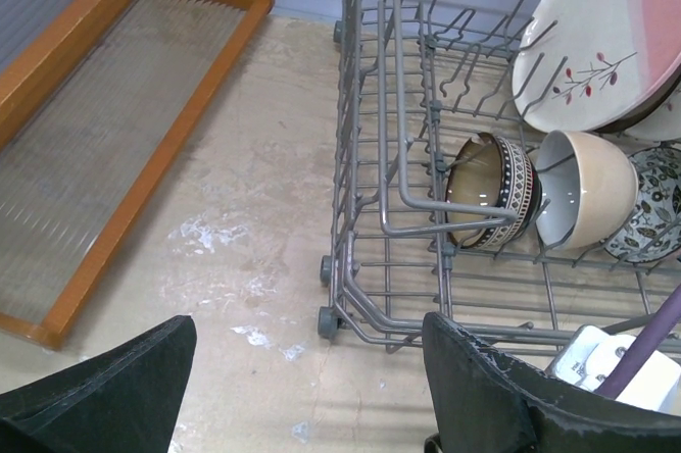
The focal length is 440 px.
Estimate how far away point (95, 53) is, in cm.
52.1
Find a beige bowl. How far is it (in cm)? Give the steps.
Pixel: (588, 178)
Edge pixels: (587, 134), (587, 245)
Apparent size = 245 - 134 = 111 px
Actual size ~ 9.8 cm
Depth = focal length * actual size / apparent size = 440 * 9.8 / 111 = 38.8 cm
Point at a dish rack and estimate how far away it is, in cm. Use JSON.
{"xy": [429, 50], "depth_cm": 57.9}
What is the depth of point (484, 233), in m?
0.387
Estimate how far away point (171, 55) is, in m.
0.538
